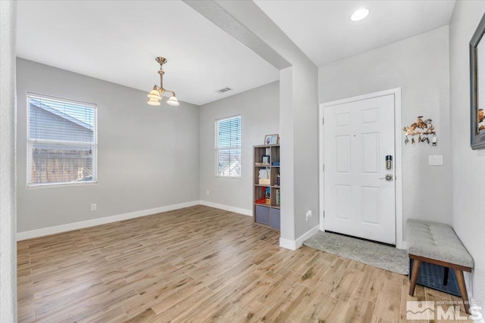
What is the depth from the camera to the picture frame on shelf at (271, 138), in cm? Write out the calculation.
Edges: (264, 139), (279, 139)
Real size parallel to the image plane: about 29.9 cm
Size in pixels = 279 - 264 = 15 px
Focal length: about 200 px
Distance = focal length * real size / size in pixels = 200 * 29.9 / 15 = 398.7 cm
